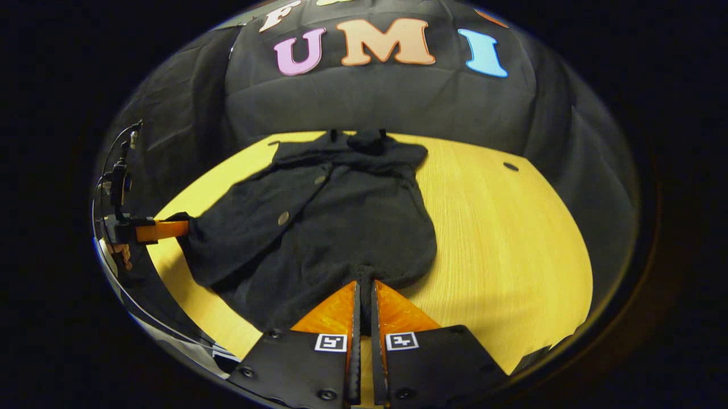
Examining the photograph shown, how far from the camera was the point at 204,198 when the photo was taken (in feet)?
1.151

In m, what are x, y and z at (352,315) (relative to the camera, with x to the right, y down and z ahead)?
(-0.004, 0.059, 0.092)

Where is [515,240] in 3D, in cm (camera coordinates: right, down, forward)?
(23.7, 3.1, 21.3)

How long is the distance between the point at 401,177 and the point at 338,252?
0.197 m

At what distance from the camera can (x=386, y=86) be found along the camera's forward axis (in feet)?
1.678

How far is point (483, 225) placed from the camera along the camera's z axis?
0.241m

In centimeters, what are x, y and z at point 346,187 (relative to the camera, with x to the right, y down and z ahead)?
(-2.0, -6.4, 29.3)

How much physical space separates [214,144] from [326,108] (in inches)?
32.81

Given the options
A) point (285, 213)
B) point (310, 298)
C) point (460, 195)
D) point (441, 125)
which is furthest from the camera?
point (441, 125)

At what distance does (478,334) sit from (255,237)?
0.957 ft

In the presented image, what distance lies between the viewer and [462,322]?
0.471ft

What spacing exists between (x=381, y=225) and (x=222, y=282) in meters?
0.223

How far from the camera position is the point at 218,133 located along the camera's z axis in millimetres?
832

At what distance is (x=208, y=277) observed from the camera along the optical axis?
17.3cm

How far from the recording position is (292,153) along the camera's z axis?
377 mm

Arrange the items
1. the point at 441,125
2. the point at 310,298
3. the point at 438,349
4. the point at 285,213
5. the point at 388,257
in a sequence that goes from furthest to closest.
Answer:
the point at 441,125 > the point at 285,213 > the point at 388,257 > the point at 310,298 > the point at 438,349

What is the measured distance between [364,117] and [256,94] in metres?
0.607

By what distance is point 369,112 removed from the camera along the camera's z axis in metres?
0.608

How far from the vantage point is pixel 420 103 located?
525 millimetres

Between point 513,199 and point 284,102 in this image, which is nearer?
point 513,199

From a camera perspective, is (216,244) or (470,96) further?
(470,96)

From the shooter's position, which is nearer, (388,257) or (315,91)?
(388,257)

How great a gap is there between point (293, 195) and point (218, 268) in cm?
17.2
